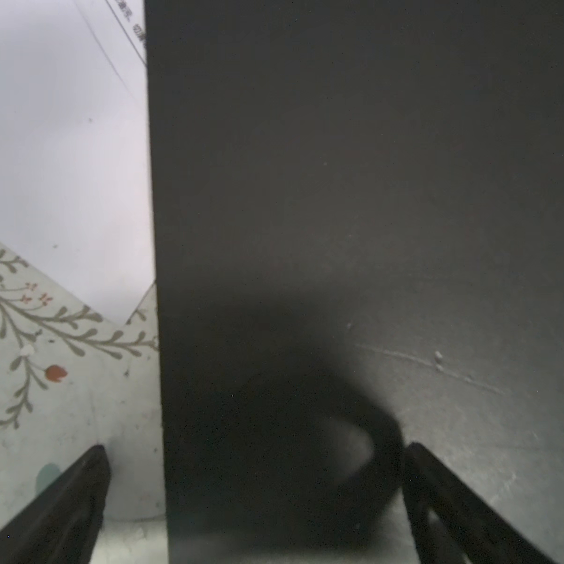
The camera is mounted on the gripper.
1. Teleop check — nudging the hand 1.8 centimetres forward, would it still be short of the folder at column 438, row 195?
yes
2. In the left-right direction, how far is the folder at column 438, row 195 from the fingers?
right 5.8 centimetres
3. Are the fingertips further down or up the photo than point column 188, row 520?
up
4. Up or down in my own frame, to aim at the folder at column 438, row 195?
up
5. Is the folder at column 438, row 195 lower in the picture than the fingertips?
no
